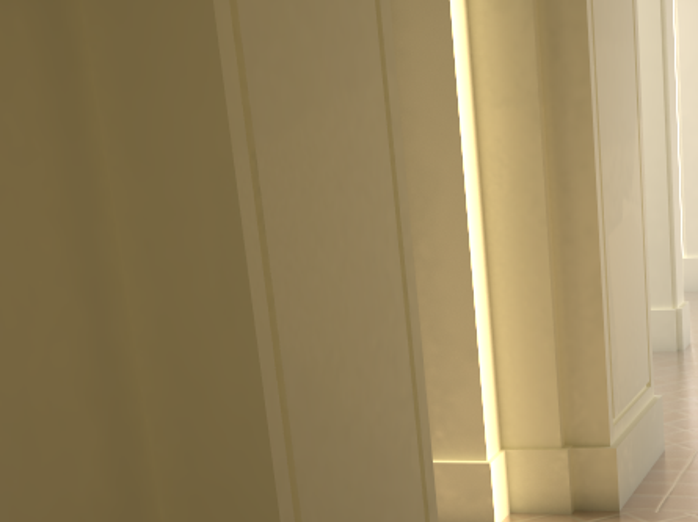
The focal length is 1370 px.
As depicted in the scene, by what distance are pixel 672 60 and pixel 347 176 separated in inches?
359

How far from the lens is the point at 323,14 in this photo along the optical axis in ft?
16.4

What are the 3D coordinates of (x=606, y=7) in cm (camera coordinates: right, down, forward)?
(160, -155, 881)

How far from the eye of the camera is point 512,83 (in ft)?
27.9

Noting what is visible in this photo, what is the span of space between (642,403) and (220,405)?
564 centimetres

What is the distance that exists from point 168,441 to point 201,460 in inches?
5.1

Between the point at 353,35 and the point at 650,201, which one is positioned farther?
the point at 650,201

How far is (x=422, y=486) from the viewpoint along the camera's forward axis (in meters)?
5.69

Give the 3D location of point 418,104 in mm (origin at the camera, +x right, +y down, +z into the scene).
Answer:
(418, -913, 8449)

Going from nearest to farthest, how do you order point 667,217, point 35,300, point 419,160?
1. point 35,300
2. point 419,160
3. point 667,217

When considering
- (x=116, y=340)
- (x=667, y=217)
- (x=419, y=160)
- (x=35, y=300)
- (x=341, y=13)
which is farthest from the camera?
(x=667, y=217)

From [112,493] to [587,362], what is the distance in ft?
15.7

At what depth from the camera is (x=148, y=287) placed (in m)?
4.54

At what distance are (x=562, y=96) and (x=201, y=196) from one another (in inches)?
177

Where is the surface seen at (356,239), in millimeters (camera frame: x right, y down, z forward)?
(31, -76, 5163)

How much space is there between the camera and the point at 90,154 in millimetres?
4458

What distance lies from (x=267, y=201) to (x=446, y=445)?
444 cm

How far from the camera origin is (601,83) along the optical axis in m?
8.65

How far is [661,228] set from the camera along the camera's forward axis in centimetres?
1355

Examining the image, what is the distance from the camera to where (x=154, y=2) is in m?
4.38

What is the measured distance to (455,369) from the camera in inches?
338

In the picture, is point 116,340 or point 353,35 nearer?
point 116,340

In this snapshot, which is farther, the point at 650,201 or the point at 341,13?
the point at 650,201
